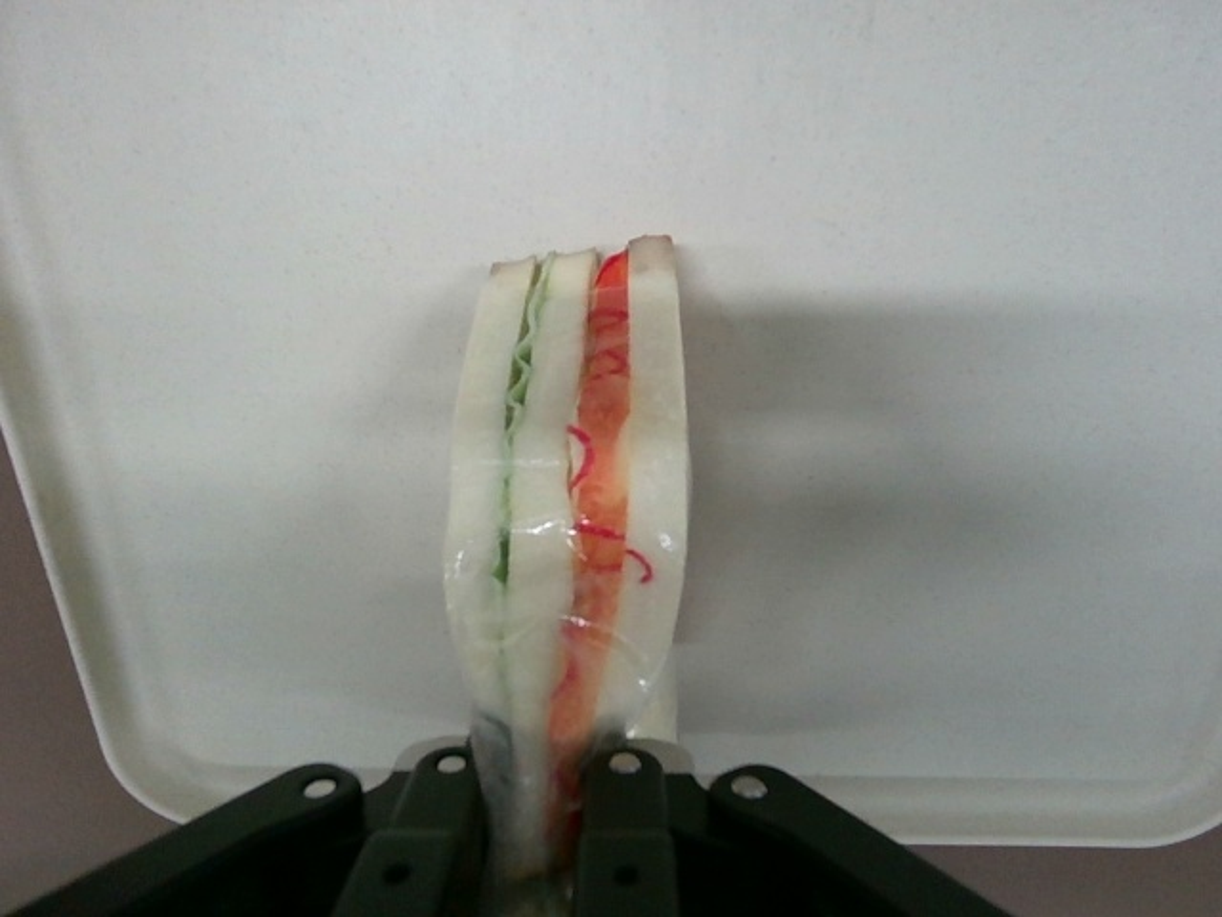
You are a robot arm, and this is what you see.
What's the minimum gripper opening that fits around the sandwich? Report lengths in centimetres. Format: JSON

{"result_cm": 4.5}

Which would the camera see as farther away: the pale tray or the sandwich? Format: JSON

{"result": "pale tray"}

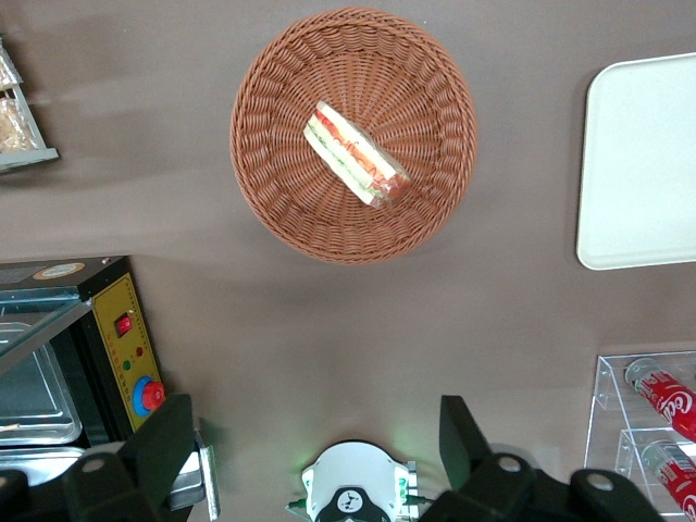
Which would the camera see as farther away: the sandwich or the round reddish-brown wicker basket? Format: JSON

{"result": "round reddish-brown wicker basket"}

